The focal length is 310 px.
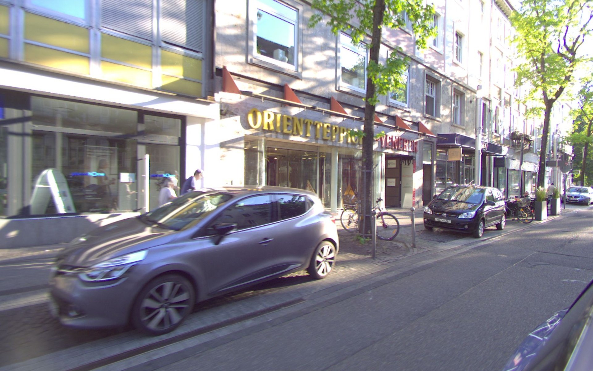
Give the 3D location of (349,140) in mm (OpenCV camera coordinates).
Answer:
(2369, -1635, 12670)

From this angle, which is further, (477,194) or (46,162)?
(46,162)

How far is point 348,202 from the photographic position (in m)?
8.86

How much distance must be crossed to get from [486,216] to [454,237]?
62.6 inches

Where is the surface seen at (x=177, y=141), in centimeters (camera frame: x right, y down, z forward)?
(-310, -105, 823)

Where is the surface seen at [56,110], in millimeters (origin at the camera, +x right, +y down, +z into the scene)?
(-6413, -1860, 8345)

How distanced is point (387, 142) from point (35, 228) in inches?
513

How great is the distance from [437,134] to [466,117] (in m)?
7.74

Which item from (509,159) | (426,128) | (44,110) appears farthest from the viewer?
(509,159)

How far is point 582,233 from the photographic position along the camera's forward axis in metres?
9.50

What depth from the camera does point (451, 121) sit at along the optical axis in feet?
62.2

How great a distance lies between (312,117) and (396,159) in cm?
759

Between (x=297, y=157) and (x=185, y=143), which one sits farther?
(x=297, y=157)

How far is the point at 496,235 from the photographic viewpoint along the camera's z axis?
9.31 m

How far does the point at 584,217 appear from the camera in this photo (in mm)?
13914

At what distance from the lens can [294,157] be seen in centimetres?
1843

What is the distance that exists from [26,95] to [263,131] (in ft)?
19.0

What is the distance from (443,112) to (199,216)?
59.5 feet

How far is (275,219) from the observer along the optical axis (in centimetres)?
434

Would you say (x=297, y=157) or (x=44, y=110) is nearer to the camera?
(x=44, y=110)

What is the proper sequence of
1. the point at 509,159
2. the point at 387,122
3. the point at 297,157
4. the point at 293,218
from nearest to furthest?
the point at 293,218
the point at 387,122
the point at 297,157
the point at 509,159

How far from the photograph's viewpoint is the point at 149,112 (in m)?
7.80

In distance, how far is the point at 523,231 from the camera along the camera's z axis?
10089 millimetres
